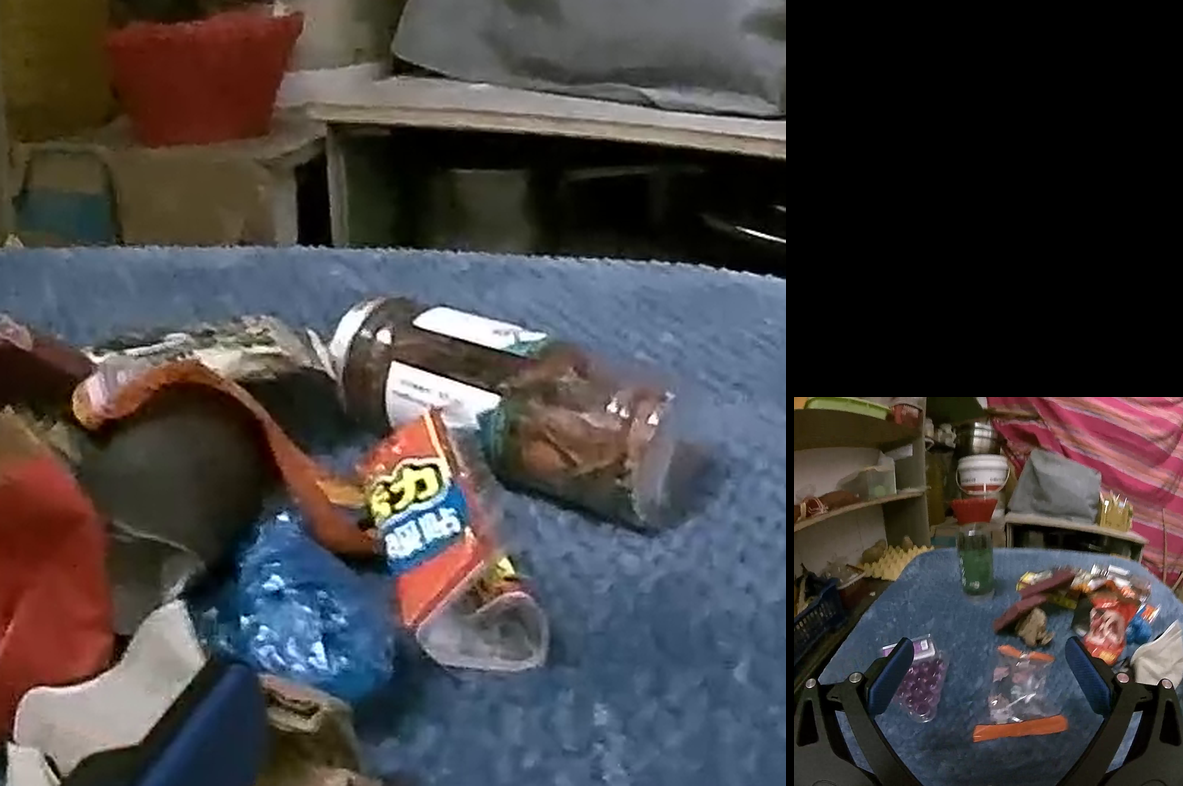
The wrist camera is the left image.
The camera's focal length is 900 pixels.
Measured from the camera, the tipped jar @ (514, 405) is 32.2 centimetres away.
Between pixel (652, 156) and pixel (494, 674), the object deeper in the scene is pixel (652, 156).
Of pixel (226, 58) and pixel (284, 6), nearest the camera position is pixel (226, 58).
